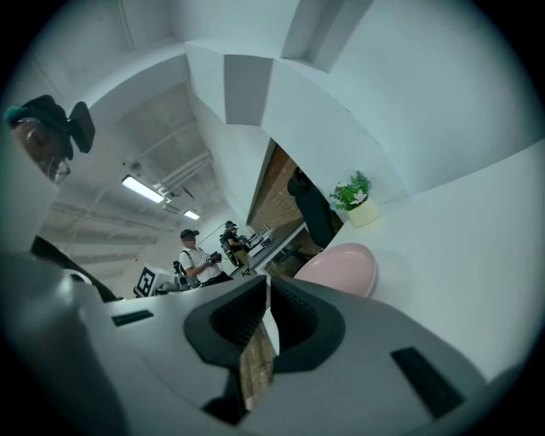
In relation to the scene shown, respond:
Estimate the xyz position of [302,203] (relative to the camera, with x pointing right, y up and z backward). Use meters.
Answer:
(0.260, 0.089, -1.066)

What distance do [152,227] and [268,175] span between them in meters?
4.537

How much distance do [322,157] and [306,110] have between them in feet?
0.708

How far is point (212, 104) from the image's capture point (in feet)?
2.073

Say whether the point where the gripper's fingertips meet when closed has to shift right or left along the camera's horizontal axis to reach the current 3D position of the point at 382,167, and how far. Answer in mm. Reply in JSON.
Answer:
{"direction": "right", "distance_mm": 395}

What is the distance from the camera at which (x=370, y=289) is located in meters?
0.204

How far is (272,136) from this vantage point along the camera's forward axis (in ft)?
2.322

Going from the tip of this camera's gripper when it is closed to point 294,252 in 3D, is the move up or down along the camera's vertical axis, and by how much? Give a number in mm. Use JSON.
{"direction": "down", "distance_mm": 319}

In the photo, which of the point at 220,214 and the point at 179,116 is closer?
the point at 179,116

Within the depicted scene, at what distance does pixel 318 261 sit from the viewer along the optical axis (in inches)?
16.02

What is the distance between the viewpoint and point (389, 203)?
39.5 centimetres

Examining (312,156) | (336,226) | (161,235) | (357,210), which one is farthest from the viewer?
(161,235)

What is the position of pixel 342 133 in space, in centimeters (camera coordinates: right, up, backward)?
(26.2, 30.0, -39.5)

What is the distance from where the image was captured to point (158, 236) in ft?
13.534

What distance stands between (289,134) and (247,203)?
2.235 metres

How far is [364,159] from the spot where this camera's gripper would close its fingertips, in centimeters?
51.8

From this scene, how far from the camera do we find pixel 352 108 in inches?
12.15

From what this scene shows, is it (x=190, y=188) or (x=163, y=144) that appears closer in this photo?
(x=163, y=144)

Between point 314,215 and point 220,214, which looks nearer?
point 314,215

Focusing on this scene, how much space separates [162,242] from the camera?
13.461 ft

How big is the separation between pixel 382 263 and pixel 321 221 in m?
0.588

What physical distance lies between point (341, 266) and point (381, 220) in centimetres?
22.6

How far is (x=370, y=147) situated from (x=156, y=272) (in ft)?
2.232

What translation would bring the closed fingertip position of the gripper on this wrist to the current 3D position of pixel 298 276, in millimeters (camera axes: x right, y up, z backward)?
(96, -154, -297)

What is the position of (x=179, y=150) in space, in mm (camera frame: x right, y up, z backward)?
(-1841, 1279, -2095)

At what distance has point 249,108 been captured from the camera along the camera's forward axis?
58.5cm

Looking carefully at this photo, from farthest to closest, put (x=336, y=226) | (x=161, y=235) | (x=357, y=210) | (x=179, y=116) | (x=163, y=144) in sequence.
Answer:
(x=161, y=235) > (x=163, y=144) > (x=179, y=116) > (x=336, y=226) > (x=357, y=210)
